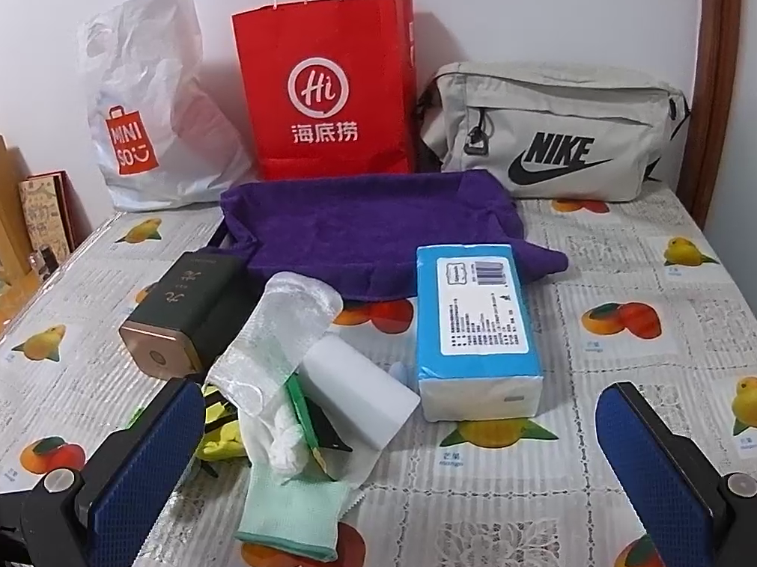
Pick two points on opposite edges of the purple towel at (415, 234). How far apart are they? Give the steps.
True span ≈ 34.6 cm
Edges: (233, 247), (523, 227)
Span in pixels = √((523 − 233)² + (247 − 227)²) = 291 px
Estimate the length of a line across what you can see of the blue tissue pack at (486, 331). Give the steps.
True span ≈ 8.7 cm
Edges: (417, 333), (531, 330)
Span in pixels = √((531 − 417)² + (333 − 330)²) = 114 px
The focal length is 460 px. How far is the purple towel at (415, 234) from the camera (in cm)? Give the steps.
Depth = focal length × true span / span in pixels = 460 × 34.6 / 291 = 54.7 cm
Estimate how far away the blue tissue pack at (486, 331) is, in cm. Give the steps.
Depth = focal length × true span / span in pixels = 460 × 8.7 / 114 = 35.1 cm
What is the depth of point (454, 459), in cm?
30.8
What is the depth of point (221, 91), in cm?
72.2
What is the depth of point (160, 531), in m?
0.254
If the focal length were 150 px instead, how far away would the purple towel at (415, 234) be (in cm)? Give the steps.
Depth = focal length × true span / span in pixels = 150 × 34.6 / 291 = 17.8 cm
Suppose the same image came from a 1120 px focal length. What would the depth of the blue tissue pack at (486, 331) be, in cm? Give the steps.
Depth = focal length × true span / span in pixels = 1120 × 8.7 / 114 = 85.5 cm
